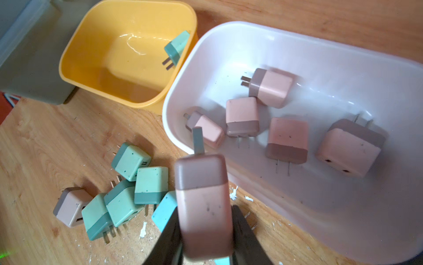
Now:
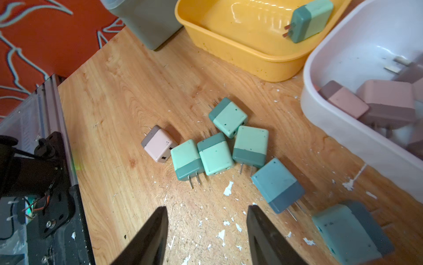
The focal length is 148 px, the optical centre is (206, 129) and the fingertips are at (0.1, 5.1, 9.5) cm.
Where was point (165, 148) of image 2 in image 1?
[76, 210]
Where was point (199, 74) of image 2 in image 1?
[107, 119]
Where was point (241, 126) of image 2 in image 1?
[139, 169]
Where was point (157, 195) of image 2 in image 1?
[82, 258]
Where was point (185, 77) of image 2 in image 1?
[95, 126]
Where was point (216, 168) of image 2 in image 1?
[121, 217]
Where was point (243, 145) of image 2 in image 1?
[140, 188]
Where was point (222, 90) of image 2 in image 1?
[128, 131]
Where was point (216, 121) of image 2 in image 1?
[117, 169]
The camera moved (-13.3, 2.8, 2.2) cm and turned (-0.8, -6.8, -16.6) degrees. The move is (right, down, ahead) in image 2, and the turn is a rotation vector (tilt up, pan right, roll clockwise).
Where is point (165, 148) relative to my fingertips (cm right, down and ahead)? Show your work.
Match in image 1: (76, 210)
Lens distortion: small
With the camera's turn undone = (76, 210) rotated by (0.8, 6.8, 16.6) degrees = (90, 166)
Disparity in x = 90 - 165 = -75 px
Pixels from centre = 90 - 206 = -116 px
Depth = (focal length · move right - pixels from centre · move ahead) / disparity = (148 · (-13.3) - (-116) · 2.2) / (-75) = (-1968.4 - (-255.2)) / (-75) = -1713.2 / (-75) = 22.8 cm
Right of the camera ≈ -6.4 cm
Down from the camera ≈ 2.7 cm
From the fingertips = (right, down, depth) - fingertips = (-6.4, 2.7, 22.8) - (0.1, 5.1, 9.5) = (-6.5, -2.4, 13.3) cm
Is that point where the fingertips would close? no
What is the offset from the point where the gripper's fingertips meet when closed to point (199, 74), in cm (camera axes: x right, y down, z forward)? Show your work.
Match in image 1: (107, 119)
Lens distortion: small
With the camera's turn undone = (107, 119) rotated by (0.8, 6.8, 16.6) degrees = (137, 94)
Disparity in x = 137 - 199 = -62 px
Pixels from centre = 137 - 206 = -69 px
Depth = (focal length · move right - pixels from centre · move ahead) / disparity = (148 · (-13.3) - (-69) · 2.2) / (-62) = (-1968.4 - (-151.8)) / (-62) = -1816.6 / (-62) = 29.3 cm
Right of the camera ≈ -1.4 cm
Down from the camera ≈ -10.1 cm
From the fingertips = (right, down, depth) - fingertips = (-1.4, -10.1, 29.3) - (0.1, 5.1, 9.5) = (-1.5, -15.2, 19.8) cm
Is that point where the fingertips would close? no
